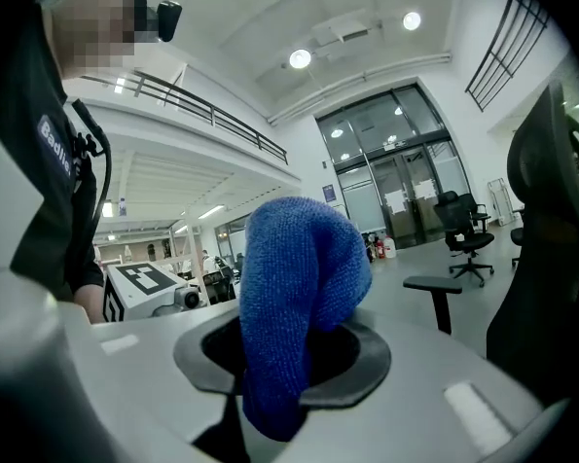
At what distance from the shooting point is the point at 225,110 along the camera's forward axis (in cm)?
240.9

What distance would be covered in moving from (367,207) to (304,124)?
3.09 metres

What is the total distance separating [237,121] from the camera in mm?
2498

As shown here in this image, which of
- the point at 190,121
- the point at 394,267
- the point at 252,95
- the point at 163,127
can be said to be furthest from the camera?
the point at 252,95

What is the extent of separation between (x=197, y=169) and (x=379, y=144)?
14.367 feet

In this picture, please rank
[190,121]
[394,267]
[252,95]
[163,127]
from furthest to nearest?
1. [252,95]
2. [394,267]
3. [190,121]
4. [163,127]

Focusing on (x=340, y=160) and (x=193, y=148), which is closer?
(x=193, y=148)

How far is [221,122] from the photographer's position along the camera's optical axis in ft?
7.26

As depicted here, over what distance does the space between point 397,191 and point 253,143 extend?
3.73 m

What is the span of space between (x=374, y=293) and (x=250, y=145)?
316.0cm

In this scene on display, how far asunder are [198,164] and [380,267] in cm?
401.8

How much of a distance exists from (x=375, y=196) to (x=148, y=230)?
4.61 metres

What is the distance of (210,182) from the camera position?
2.84 m

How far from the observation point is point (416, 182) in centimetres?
297.5

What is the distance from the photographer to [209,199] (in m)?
3.27

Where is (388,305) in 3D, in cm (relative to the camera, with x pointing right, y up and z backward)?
(124.8, -94.1, -155.8)

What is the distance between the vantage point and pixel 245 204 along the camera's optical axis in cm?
518.7

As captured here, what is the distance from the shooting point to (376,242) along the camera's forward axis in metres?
3.48

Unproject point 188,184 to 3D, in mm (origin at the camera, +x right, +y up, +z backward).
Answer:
(-2081, 963, -2572)

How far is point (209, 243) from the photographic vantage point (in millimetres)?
6469

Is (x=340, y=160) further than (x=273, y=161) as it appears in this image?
Yes

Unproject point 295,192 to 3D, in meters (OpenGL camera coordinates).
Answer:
(0.177, 1.171, -4.268)

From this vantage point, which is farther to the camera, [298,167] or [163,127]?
[298,167]
